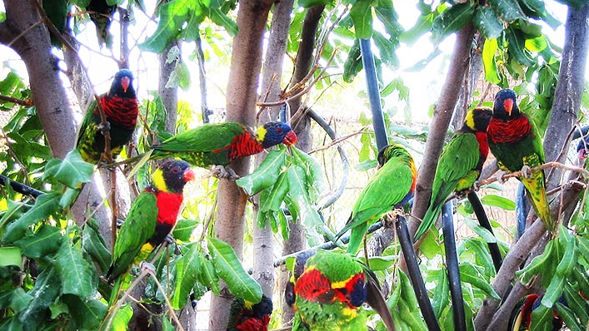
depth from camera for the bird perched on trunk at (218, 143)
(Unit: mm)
Looks like 1047 millimeters.
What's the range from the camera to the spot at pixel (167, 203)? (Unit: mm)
Approximately 989 millimeters.
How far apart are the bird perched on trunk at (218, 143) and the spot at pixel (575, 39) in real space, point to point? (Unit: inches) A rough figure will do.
Somewhere around 22 inches.
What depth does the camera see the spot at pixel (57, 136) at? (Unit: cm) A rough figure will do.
Approximately 101 centimeters.
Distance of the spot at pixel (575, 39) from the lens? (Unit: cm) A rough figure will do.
Close to 112 centimeters.
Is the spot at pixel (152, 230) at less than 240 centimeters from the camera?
yes
